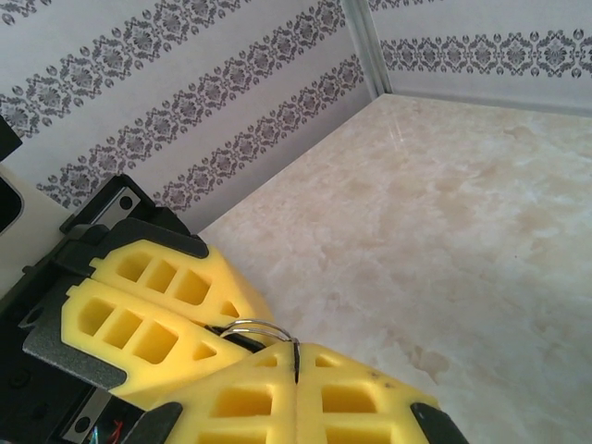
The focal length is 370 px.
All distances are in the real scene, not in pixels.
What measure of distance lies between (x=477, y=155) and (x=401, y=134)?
170 millimetres

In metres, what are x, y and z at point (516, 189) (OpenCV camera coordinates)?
(0.290, -0.048, 0.476)

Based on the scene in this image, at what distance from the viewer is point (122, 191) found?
160mm

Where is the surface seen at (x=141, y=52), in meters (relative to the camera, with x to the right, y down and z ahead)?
(-0.270, -0.302, 0.627)

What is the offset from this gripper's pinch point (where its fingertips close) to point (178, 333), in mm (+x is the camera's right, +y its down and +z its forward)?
(-35, -4, 11)

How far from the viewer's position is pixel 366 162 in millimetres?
675

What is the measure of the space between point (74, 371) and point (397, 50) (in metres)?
0.85

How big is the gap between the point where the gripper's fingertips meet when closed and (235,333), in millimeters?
21

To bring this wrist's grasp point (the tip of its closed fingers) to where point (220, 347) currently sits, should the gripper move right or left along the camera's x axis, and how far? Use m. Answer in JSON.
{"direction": "left", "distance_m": 0.022}

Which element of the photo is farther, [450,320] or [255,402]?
[450,320]

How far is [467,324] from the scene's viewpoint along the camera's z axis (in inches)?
14.79

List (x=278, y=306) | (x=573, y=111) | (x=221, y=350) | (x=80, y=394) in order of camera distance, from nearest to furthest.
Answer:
(x=221, y=350) < (x=80, y=394) < (x=278, y=306) < (x=573, y=111)

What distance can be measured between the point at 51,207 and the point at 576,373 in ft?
1.29

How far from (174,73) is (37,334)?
65.6cm

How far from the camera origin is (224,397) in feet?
0.23

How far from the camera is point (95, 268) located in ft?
0.40

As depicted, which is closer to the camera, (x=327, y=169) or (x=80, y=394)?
(x=80, y=394)

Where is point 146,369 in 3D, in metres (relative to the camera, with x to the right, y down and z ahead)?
(-0.041, 0.039, 0.098)

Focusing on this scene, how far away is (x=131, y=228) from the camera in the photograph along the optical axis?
13.0 cm

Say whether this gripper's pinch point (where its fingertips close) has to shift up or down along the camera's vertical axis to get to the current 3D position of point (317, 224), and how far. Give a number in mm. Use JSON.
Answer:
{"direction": "up", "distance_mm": 38}

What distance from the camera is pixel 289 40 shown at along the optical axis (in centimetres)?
74.8

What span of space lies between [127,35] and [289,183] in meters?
0.38

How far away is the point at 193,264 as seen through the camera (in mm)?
118

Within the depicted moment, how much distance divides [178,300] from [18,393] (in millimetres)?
67

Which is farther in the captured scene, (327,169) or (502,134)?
(327,169)

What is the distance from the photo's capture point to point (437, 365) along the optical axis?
359 mm

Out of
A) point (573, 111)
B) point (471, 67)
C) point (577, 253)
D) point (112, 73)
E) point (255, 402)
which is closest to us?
point (255, 402)
